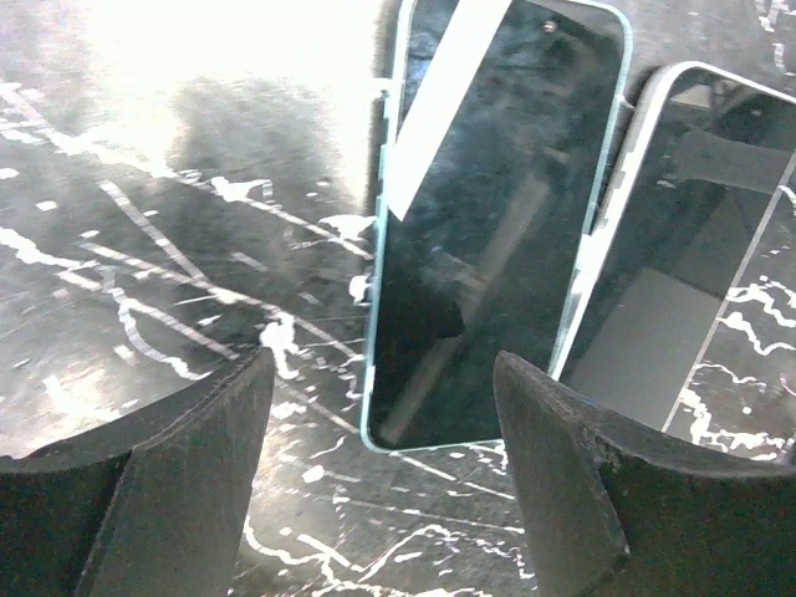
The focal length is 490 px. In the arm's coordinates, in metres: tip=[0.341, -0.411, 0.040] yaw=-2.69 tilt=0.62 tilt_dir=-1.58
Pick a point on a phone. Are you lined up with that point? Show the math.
Phone: at (474, 270)
Spot straight below the gripper: (373, 349)
Error right in the image: about 0.034 m
Error up in the image: about 0.025 m
Image right, in the arm's axes = (cos(yaw), sin(yaw)) = (cos(-2.69), sin(-2.69)) = (-0.900, -0.436)
Image up, in the arm's axes = (-sin(yaw), cos(yaw)) = (0.436, -0.900)
Move = error right * image right + error up * image up = 0.034 * (-0.900, -0.436) + 0.025 * (0.436, -0.900) = (-0.020, -0.037) m
New position = tip + move = (0.341, -0.411) + (-0.020, -0.037) = (0.321, -0.448) m
Length of the move = sqrt((-0.020)^2 + (-0.037)^2) = 0.042 m
Lined up (within 0.02 m)? 0.042 >= 0.02, so no
